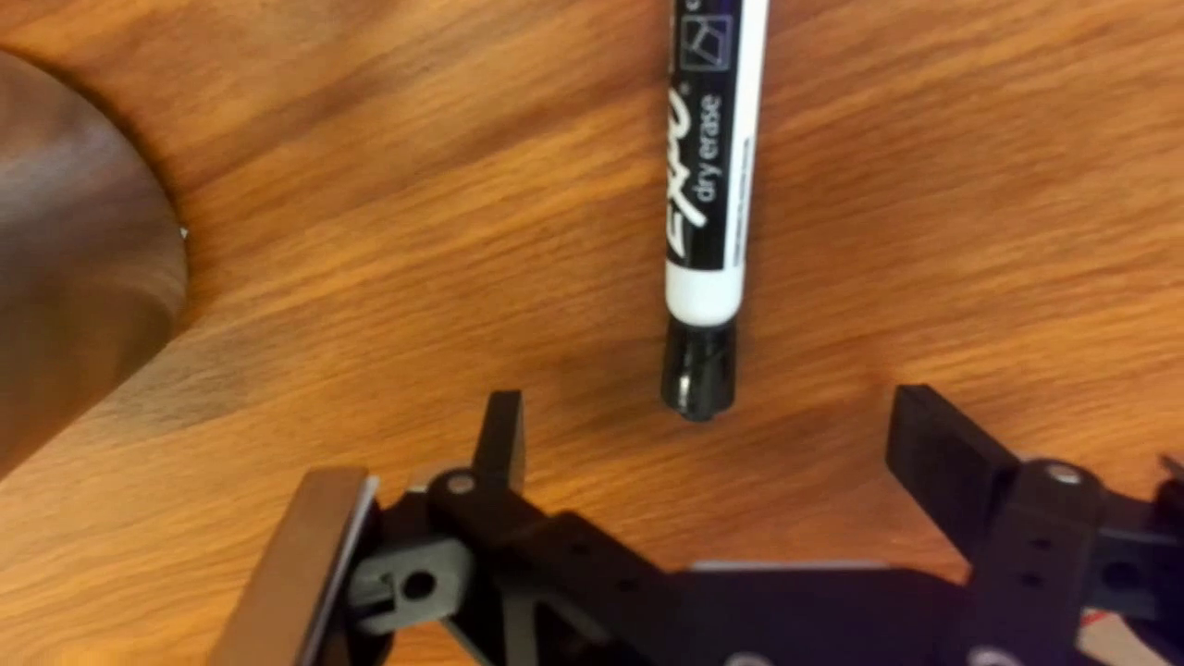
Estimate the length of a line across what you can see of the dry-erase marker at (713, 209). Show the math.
Actual span ≈ 1.8 cm
Edge pixels: (666, 206), (750, 212)
Apparent span = √((750 − 666)² + (212 − 206)²) = 84 px
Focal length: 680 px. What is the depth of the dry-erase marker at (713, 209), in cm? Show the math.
Depth = focal length × actual span ÷ apparent span = 680 × 1.8 ÷ 84 = 14.6 cm
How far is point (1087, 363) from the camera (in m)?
0.166
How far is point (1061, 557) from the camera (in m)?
0.087
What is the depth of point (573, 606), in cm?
8.2
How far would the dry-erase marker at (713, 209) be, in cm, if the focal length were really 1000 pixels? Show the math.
Depth = focal length × actual span ÷ apparent span = 1000 × 1.8 ÷ 84 = 21.4 cm
